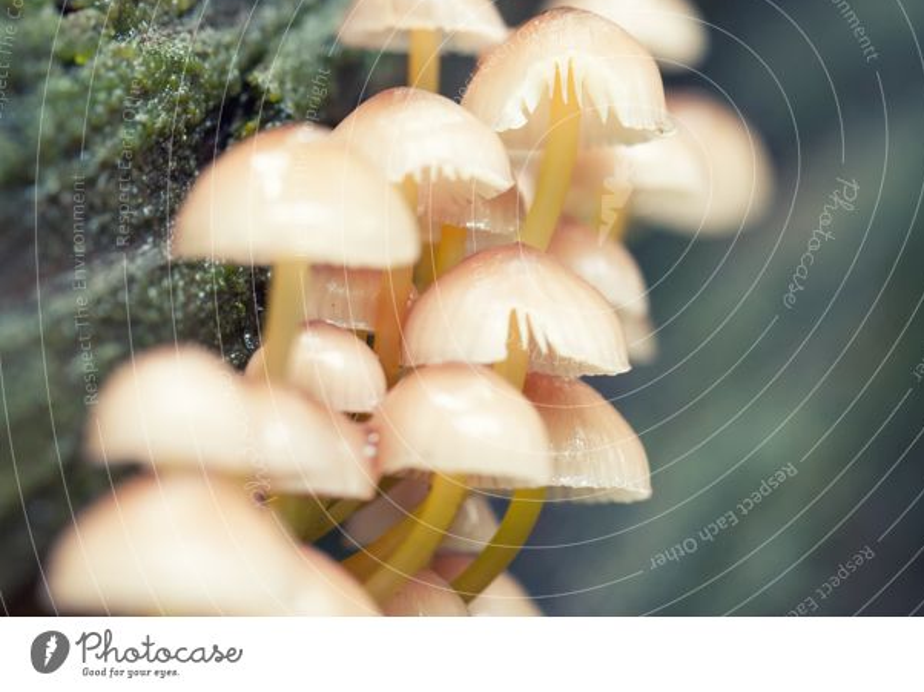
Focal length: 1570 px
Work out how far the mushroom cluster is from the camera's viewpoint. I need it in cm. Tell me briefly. Approximately 9.8 cm.
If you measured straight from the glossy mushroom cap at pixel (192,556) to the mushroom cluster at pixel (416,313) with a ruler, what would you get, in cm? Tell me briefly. Looks like 2.0 cm.
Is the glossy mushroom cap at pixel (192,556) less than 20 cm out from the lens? yes
